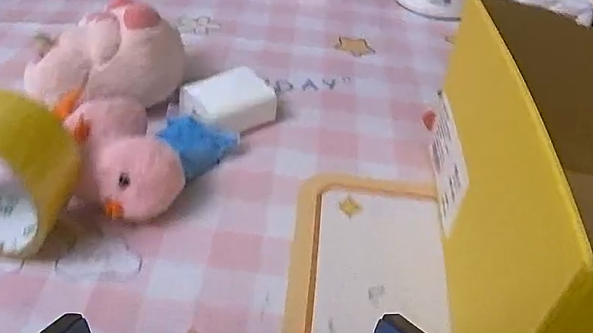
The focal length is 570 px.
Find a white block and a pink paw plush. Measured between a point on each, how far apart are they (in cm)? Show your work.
White block: at (228, 97), depth ≈ 36.7 cm
Pink paw plush: at (116, 52), depth ≈ 34.5 cm
Difference across the image ≈ 7.5 cm
Depth difference = 36.7 - 34.5 = 2.2 cm
Total distance = √(difference across the image² + depth difference²) = √(7.5² + 2.2²) = 7.8 cm
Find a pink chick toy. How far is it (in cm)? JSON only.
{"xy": [135, 174], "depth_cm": 29.0}
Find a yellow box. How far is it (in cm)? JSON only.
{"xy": [516, 170], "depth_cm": 20.9}
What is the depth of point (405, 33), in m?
0.508
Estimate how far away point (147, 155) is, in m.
0.295
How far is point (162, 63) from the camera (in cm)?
35.6
